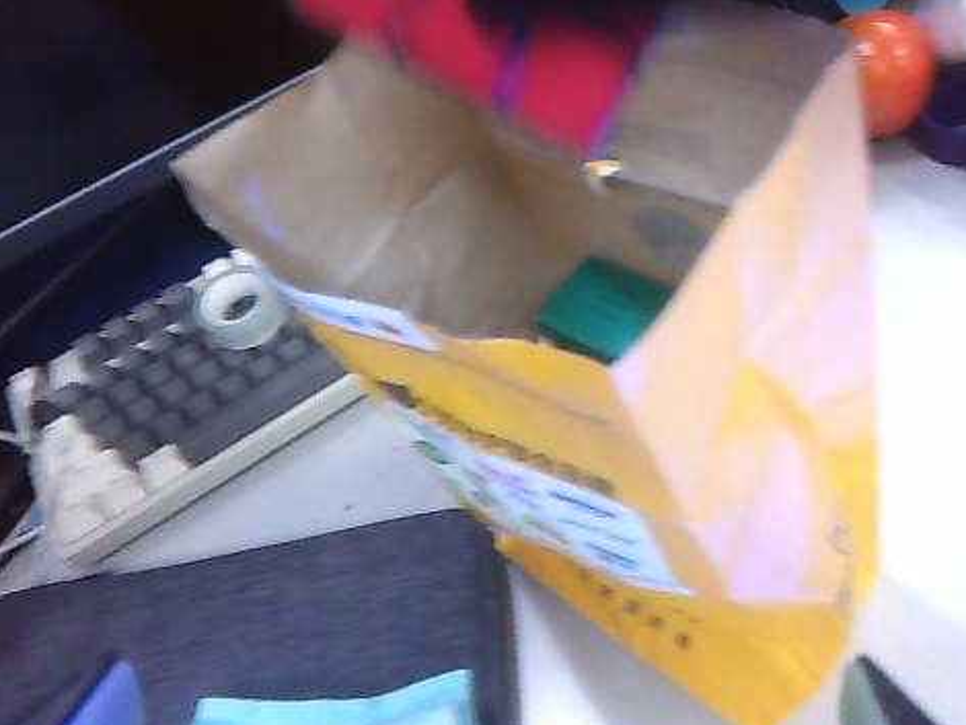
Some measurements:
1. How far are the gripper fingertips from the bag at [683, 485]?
Looks like 12.8 cm.
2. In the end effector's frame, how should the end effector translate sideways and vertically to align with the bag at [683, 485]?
The gripper should go 3.4 cm to the right and 6.6 cm down.
